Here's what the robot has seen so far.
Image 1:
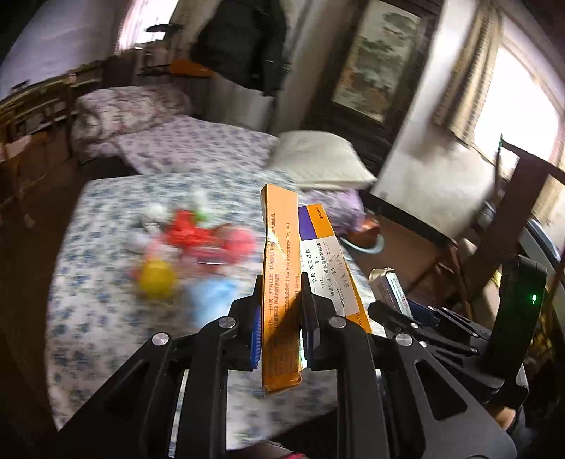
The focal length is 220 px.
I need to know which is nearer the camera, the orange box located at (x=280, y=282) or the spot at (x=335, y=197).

The orange box located at (x=280, y=282)

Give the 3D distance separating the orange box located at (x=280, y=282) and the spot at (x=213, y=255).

6.8 in

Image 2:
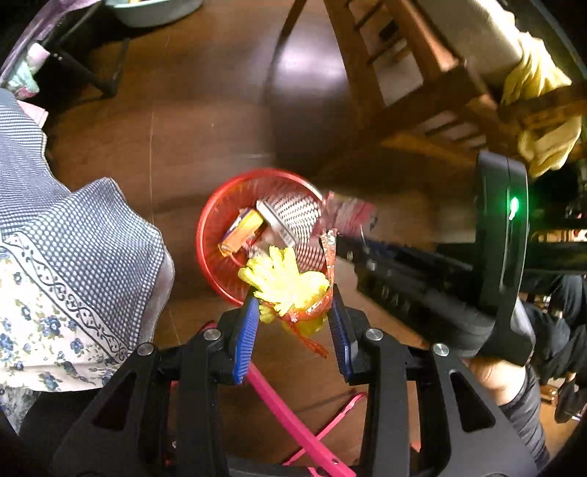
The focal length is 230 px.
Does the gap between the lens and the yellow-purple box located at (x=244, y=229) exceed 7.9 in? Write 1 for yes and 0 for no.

1

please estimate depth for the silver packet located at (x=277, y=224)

16.2 in

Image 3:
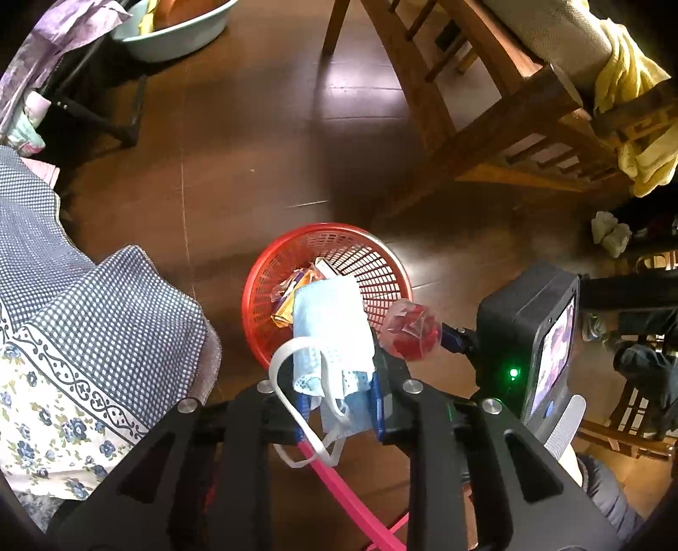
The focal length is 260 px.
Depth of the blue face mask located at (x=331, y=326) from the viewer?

3.8 in

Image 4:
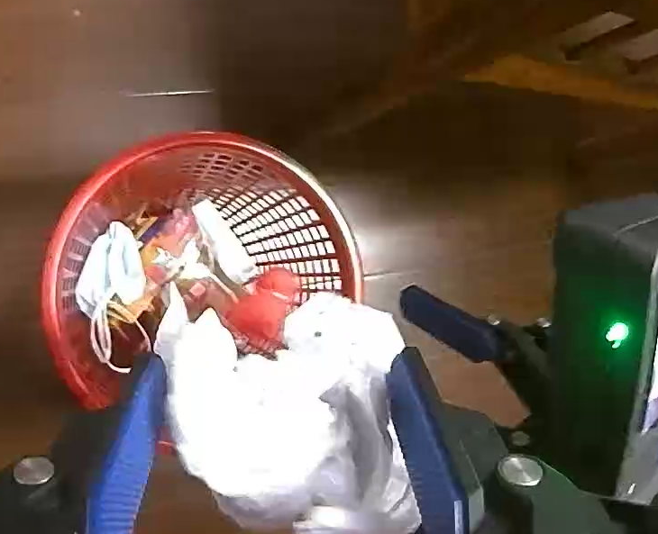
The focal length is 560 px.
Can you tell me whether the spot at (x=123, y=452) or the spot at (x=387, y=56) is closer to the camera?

The spot at (x=123, y=452)

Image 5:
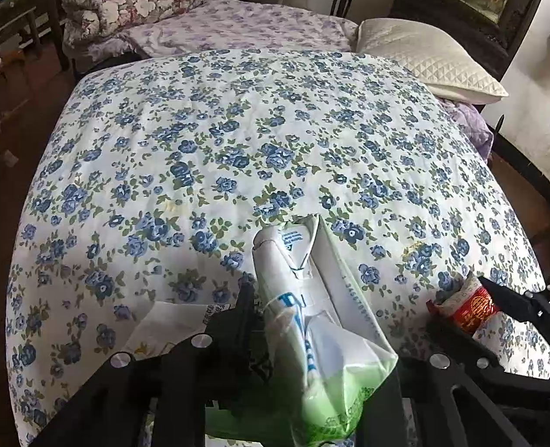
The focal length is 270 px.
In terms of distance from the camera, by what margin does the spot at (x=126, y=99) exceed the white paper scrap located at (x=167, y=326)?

3.9 in

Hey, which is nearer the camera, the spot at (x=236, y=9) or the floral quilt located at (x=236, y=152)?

The floral quilt located at (x=236, y=152)

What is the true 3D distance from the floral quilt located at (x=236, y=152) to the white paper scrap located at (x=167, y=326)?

5.2 in

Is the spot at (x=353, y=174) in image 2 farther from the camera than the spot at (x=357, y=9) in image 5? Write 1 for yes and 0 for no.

0

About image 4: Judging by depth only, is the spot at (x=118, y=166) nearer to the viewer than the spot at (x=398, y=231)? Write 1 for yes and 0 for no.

1

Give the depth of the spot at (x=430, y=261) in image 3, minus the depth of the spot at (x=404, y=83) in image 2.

12.7 in

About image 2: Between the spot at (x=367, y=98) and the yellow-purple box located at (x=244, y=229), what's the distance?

11.5 in

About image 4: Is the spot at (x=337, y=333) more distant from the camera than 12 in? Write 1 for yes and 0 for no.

0

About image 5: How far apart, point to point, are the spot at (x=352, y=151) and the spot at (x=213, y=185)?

4.7 in

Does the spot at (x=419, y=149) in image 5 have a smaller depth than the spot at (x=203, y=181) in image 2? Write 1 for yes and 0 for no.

1

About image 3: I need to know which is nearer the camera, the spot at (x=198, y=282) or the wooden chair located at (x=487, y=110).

The wooden chair located at (x=487, y=110)

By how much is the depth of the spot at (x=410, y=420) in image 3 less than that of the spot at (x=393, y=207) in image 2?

20.9 in

